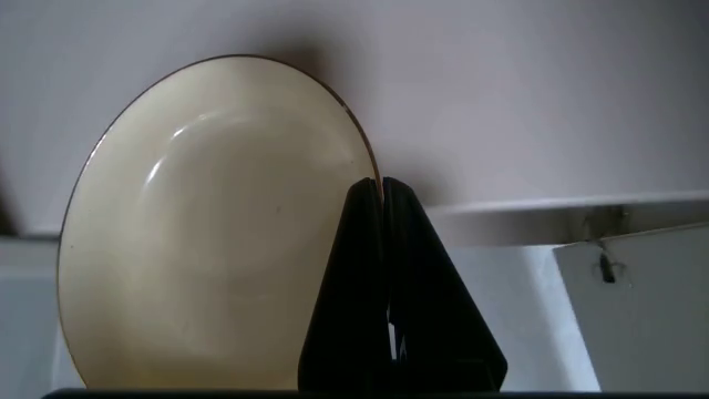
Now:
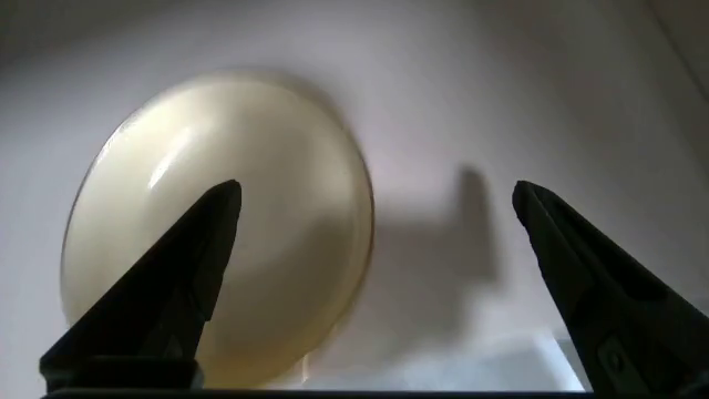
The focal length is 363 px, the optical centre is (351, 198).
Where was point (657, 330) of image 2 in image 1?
on the gripper
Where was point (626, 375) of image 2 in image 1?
on the gripper
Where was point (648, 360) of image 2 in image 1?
on the gripper
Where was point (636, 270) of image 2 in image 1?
on the gripper
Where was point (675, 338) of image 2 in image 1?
on the gripper
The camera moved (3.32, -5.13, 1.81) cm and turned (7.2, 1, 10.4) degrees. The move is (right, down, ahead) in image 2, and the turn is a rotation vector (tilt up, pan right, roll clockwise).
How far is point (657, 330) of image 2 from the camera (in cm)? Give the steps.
In image 1: it moves with the camera, so can't triangulate
Estimated depth ≈ 6.7 cm
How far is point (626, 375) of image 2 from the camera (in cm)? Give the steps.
In image 1: it moves with the camera, so can't triangulate
Estimated depth ≈ 7.4 cm
